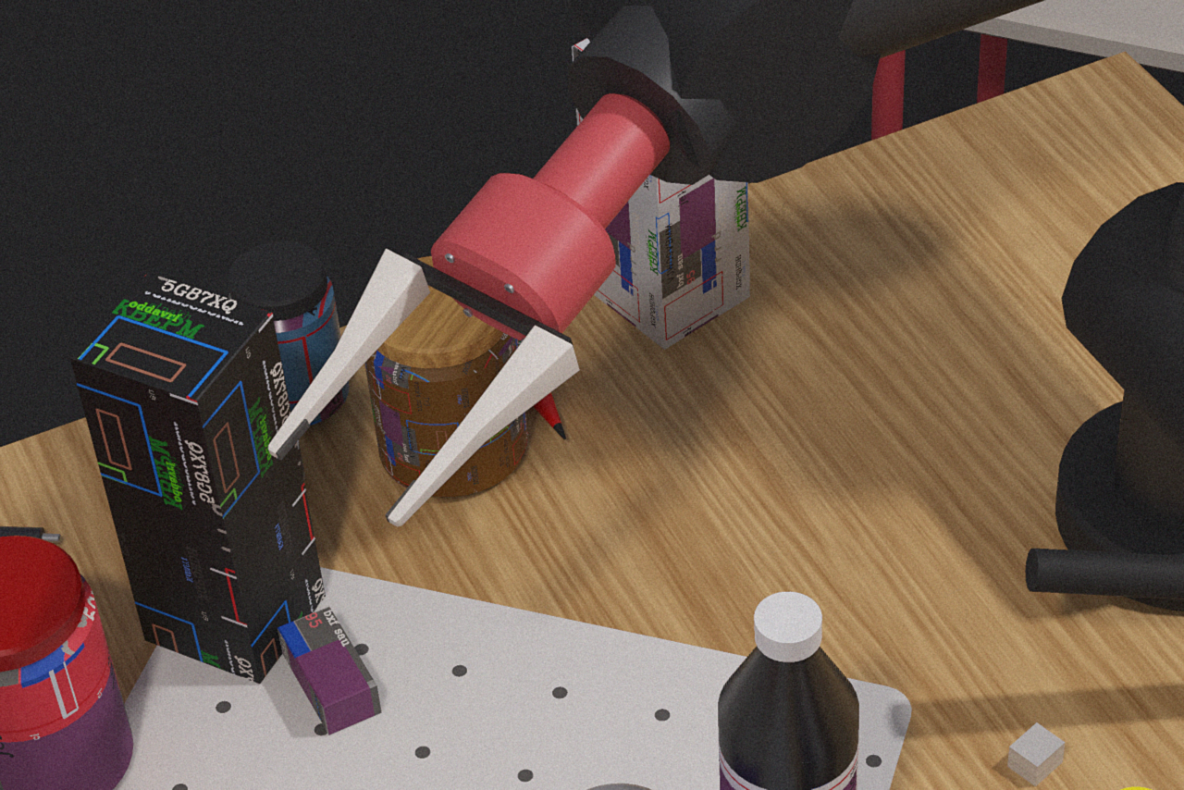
Input: The block at 1036,754 — depth (m)? Leave out the unit.
Output: 1.35
Input: Guess how far the bottle at 788,708 is from the lens. (Unit: m) Leave out the unit.
Output: 1.19
Input: How far is the box at 201,473 from me, looking through this camera (m)? Leave out the unit.
Output: 1.32
Input: Tell me how far into the scene the point at 7,683 sits, measured from the camera. (Unit: m) Leave out the unit.
Output: 1.29
Input: Guess how far the point at 280,30 is from the lens. (Unit: m) Leave out the unit.
Output: 3.07
Input: The point at 487,737: less than 3 metres from camera?
Output: Yep
Input: Please estimate how far the point at 280,30 lies from the bottle at 788,708. (Unit: m) Leave out the unit.
Output: 2.02
Input: Checking: how far is the point at 481,302 from my camera right now (m)? Leave out the unit.
Output: 1.20
